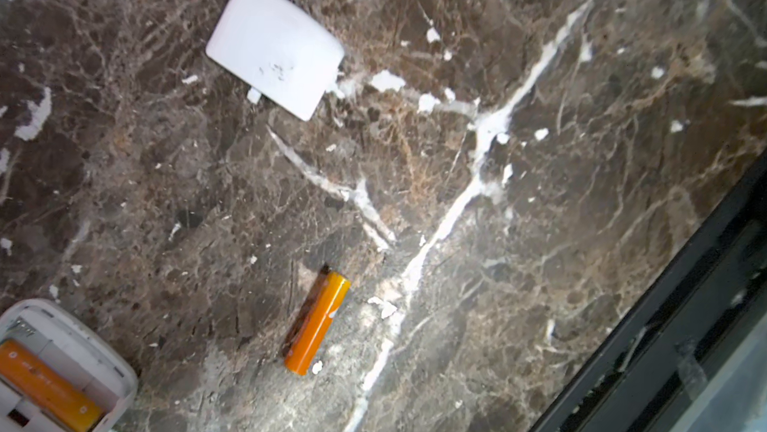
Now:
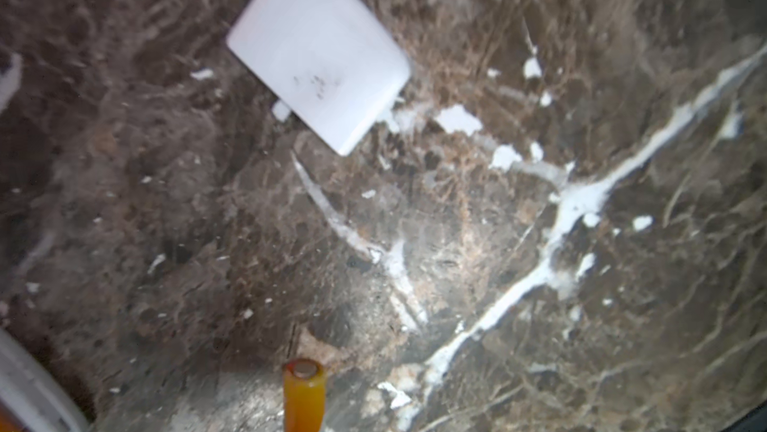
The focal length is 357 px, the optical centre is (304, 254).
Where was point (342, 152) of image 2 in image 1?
[305, 118]
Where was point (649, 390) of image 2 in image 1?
[582, 266]
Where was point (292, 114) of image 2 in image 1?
[262, 96]
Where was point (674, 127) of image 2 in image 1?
[545, 60]
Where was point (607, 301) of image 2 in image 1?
[531, 199]
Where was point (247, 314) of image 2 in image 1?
[253, 260]
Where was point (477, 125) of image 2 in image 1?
[402, 82]
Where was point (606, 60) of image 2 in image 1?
[484, 21]
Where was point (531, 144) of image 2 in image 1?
[444, 89]
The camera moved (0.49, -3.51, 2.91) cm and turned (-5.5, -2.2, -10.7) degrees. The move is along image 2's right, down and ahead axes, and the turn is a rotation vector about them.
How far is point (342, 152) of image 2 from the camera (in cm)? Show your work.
In image 1: (305, 118)
Lens distortion: small, but non-square pixels can throw off triangulation
Depth ≈ 11.3 cm
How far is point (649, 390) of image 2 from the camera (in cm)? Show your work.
In image 1: (582, 266)
Lens distortion: small, but non-square pixels can throw off triangulation
Depth ≈ 13.8 cm
